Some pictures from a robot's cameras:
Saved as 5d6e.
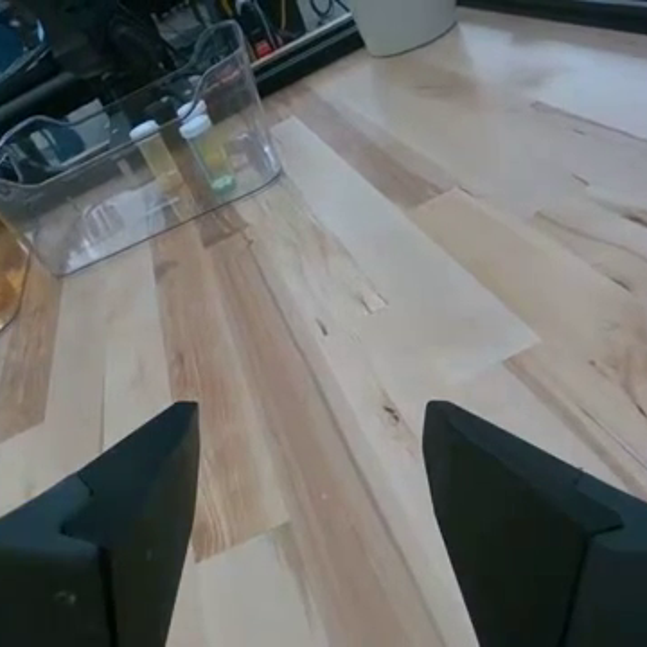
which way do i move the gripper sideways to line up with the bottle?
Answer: left
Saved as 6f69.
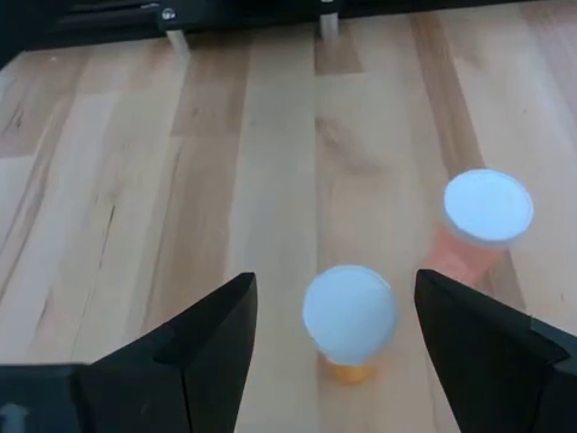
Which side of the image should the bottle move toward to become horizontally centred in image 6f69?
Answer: left
